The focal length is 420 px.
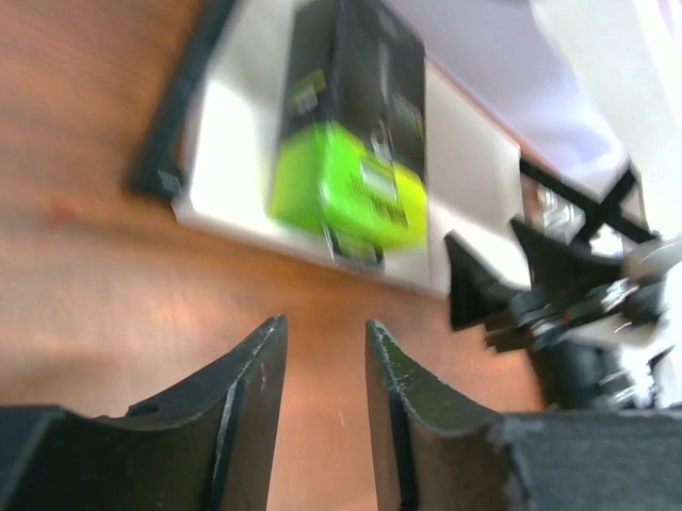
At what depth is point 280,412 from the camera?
0.276m

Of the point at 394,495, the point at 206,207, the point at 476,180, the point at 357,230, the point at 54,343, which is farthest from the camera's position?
the point at 476,180

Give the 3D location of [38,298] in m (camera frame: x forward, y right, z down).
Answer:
(0.193, -0.145, 0.019)

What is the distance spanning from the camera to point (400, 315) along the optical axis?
382 millimetres

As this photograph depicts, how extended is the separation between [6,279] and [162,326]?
0.241ft

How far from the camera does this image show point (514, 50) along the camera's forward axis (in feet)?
1.650

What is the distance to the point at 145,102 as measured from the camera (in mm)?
245

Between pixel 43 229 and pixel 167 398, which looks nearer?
pixel 167 398

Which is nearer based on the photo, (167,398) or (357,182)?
(167,398)

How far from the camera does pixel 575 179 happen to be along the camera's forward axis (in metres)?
0.734

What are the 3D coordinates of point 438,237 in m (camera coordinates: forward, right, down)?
(0.404, 0.088, -0.020)

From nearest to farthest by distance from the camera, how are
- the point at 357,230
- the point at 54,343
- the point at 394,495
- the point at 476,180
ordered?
the point at 394,495
the point at 54,343
the point at 357,230
the point at 476,180

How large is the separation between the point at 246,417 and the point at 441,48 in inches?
20.50

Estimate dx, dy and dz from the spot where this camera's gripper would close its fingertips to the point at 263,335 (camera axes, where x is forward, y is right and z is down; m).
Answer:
(-0.027, -0.016, -0.002)

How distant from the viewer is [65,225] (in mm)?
206

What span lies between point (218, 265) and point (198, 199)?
4.9 cm

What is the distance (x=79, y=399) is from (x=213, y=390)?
159mm

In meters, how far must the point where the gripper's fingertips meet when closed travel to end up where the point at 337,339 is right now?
0.178

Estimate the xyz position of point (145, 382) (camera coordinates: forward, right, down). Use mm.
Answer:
(220, -108, 66)

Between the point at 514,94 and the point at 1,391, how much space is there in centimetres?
62.6

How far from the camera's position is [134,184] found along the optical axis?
8.71 inches

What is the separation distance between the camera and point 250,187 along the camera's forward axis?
25.7 cm

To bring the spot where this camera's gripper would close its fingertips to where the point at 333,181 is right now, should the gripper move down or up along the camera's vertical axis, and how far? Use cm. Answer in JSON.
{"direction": "up", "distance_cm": 6.9}

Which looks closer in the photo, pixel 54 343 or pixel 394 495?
pixel 394 495

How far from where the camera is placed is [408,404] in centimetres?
7.6

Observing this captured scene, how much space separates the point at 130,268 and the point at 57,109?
0.090 meters

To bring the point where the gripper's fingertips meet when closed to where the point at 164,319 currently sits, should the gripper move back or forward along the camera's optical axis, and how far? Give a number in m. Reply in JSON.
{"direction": "forward", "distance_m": 0.084}
